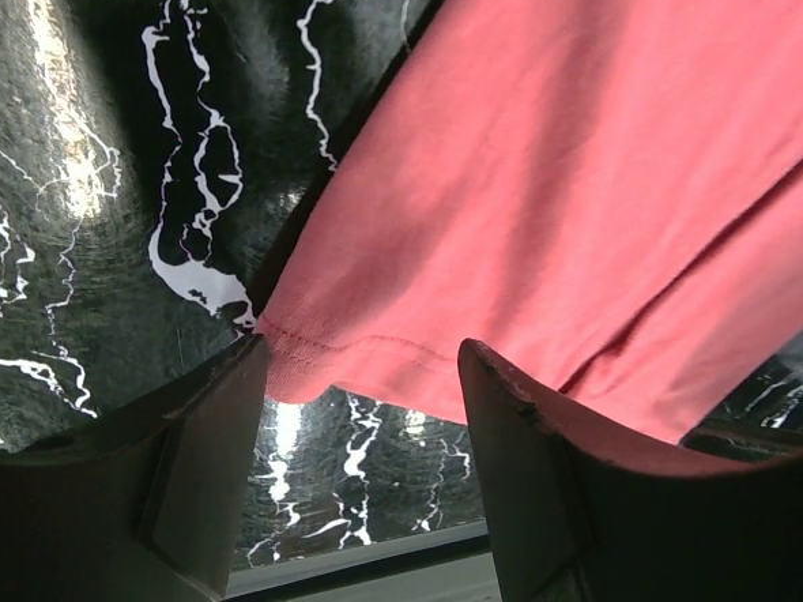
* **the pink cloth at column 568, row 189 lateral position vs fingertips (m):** right by 0.061
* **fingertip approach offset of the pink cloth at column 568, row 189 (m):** 0.042
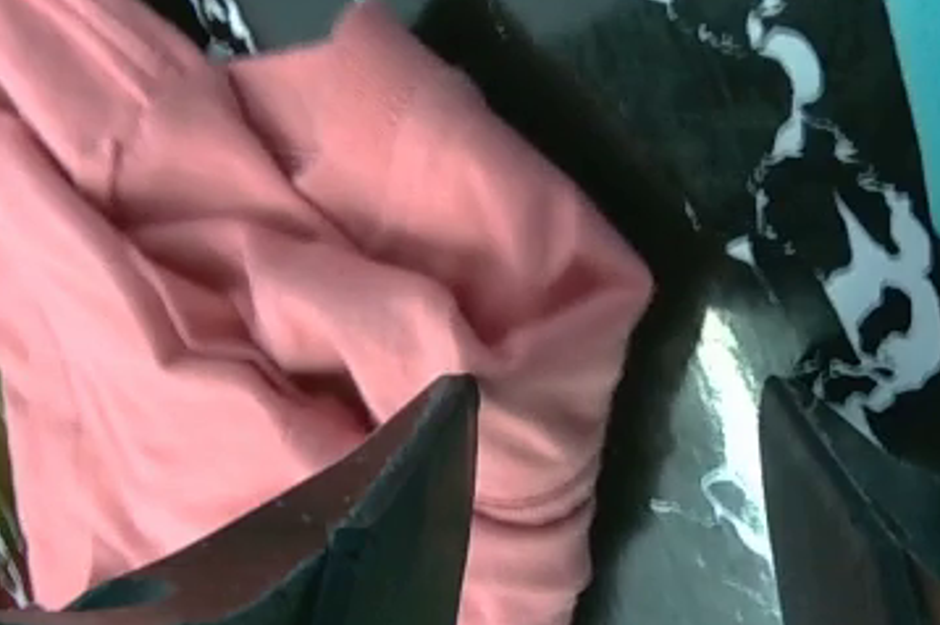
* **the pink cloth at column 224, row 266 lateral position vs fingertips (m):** left by 0.076
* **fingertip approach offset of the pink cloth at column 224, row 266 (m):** 0.047
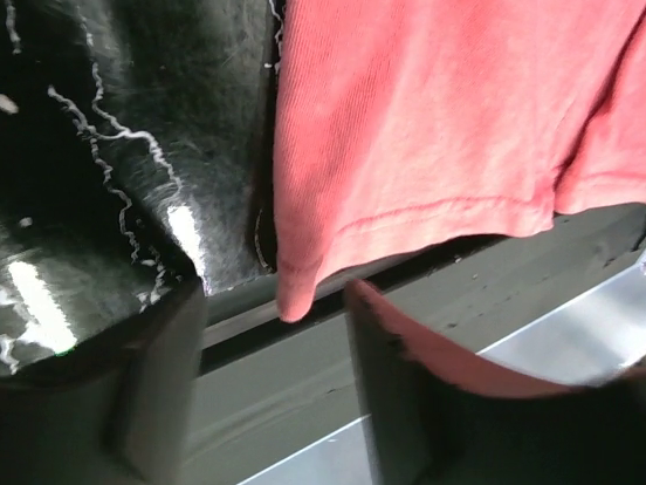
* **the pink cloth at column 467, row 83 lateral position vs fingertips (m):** right by 0.061
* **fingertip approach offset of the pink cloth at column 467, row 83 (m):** 0.047
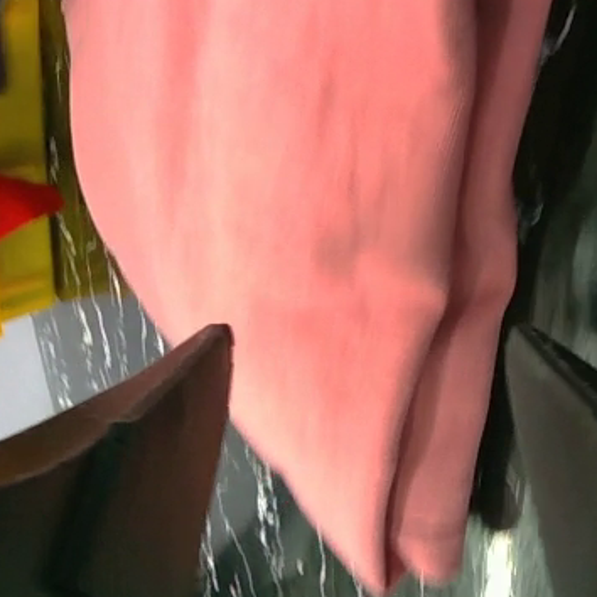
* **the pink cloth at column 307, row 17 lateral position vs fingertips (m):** left by 0.013
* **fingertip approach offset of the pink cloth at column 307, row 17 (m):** 0.049
